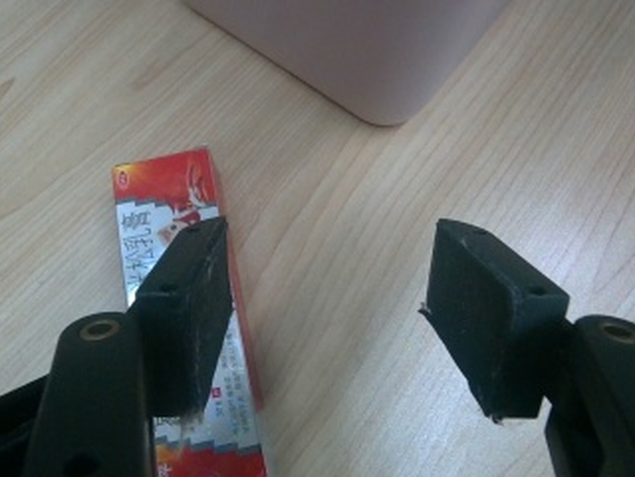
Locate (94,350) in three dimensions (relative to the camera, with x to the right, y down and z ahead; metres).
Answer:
(-0.034, 0.017, 0.063)

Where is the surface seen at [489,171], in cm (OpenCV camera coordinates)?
(7.8, -3.0, 20.1)

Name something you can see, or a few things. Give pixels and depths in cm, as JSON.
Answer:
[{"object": "red printed packet", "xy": [169, 209], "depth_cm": 16.7}]

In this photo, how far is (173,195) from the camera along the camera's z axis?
169 mm

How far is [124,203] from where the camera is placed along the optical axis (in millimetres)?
167

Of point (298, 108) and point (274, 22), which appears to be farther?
point (298, 108)

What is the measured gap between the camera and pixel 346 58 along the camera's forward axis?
17.0 centimetres

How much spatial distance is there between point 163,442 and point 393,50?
0.157 meters

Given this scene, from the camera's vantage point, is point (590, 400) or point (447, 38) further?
point (447, 38)

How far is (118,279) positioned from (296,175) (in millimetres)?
91

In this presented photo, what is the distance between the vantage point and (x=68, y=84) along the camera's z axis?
0.688ft

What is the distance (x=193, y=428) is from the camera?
144 mm

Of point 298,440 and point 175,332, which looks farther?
point 298,440

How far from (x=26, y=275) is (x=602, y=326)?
0.676ft

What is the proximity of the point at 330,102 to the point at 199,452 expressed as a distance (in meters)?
0.160

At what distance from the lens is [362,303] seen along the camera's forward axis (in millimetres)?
182

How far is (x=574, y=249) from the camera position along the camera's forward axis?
19.2 cm

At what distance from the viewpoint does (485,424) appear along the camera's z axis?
0.557ft
